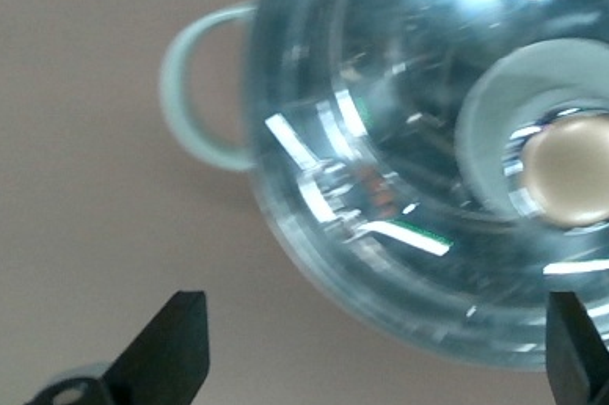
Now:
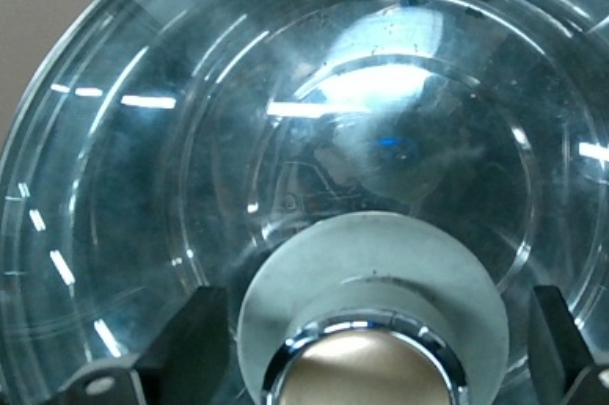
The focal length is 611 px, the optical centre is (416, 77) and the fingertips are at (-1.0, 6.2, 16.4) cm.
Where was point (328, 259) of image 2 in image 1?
[543, 72]
